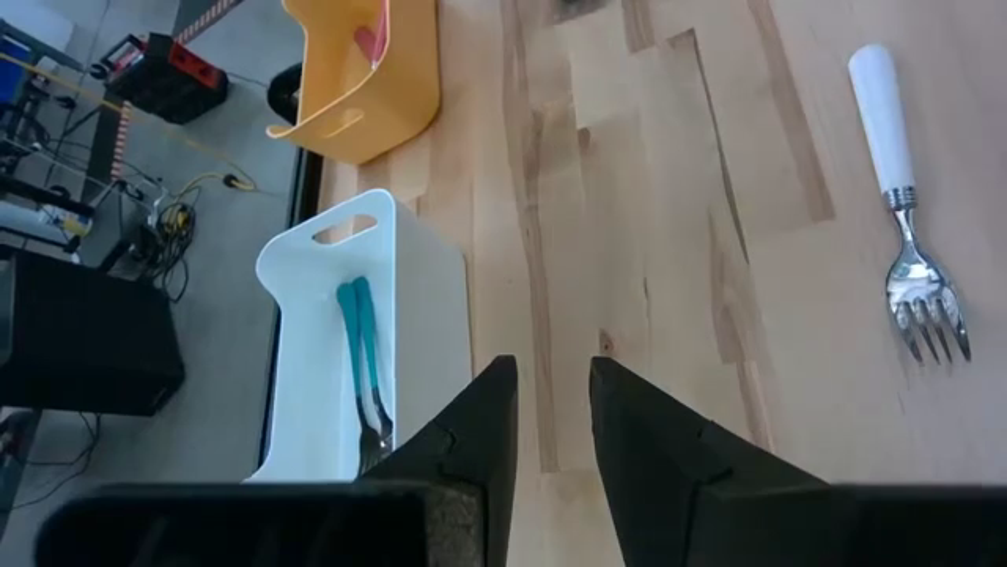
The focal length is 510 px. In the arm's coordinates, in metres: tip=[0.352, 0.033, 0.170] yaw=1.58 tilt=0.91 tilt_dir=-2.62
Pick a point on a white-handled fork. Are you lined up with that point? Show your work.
White-handled fork: pixel (924, 307)
Where the gripper would land if it went straight down: (722, 450)
Gap right in the image ~ 0.095 m
Gap up in the image ~ 0.055 m
Image right, in the arm's axes = (cos(yaw), sin(yaw)) = (cos(1.58), sin(1.58)) = (-0.009, 1.000)
Image up, in the arm's axes = (-sin(yaw), cos(yaw)) = (-1.000, -0.009)
Move = gap right * image right + gap up * image up = 0.095 * (-0.009, 1.000) + 0.055 * (-1.000, -0.009) = (-0.056, 0.095) m
New position = tip + move = (0.352, 0.033) + (-0.056, 0.095) = (0.296, 0.128) m
Length of the move = sqrt((-0.056)**2 + 0.095**2) = 0.110 m
Lined up (within 0.02 m)? 0.110 >= 0.02, so no
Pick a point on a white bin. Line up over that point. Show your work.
White bin: pixel (411, 266)
Where the gripper would land if it went straight down: (722, 450)
Gap right in the image ~ -0.148 m
Gap up in the image ~ 0.108 m
Image right, in the arm's axes = (cos(yaw), sin(yaw)) = (cos(1.58), sin(1.58)) = (-0.009, 1.000)
Image up, in the arm's axes = (-sin(yaw), cos(yaw)) = (-1.000, -0.009)
Move = gap right * image right + gap up * image up = -0.148 * (-0.009, 1.000) + 0.108 * (-1.000, -0.009) = (-0.107, -0.149) m
New position = tip + move = (0.352, 0.033) + (-0.107, -0.149) = (0.245, -0.116) m
Length of the move = sqrt((-0.107)**2 + (-0.149)**2) = 0.183 m
Already lined up (within 0.02 m)? 0.183 >= 0.02, so no
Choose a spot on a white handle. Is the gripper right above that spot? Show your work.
White handle: pixel (872, 65)
Where the gripper would land if it went straight down: (722, 450)
Gap right in the image ~ 0.105 m
Gap up in the image ~ 0.182 m
Image right, in the arm's axes = (cos(yaw), sin(yaw)) = (cos(1.58), sin(1.58)) = (-0.009, 1.000)
Image up, in the arm's axes = (-sin(yaw), cos(yaw)) = (-1.000, -0.009)
Move = gap right * image right + gap up * image up = 0.105 * (-0.009, 1.000) + 0.182 * (-1.000, -0.009) = (-0.183, 0.103) m
New position = tip + move = (0.352, 0.033) + (-0.183, 0.103) = (0.169, 0.136) m
Length of the move = sqrt((-0.183)**2 + 0.103**2) = 0.210 m
Lined up (within 0.02 m)? 0.210 >= 0.02, so no
